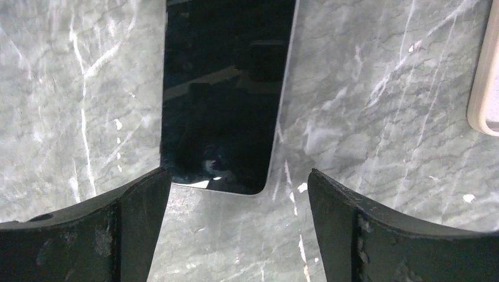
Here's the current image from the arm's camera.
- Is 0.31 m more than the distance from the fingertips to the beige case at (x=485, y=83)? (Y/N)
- Y.
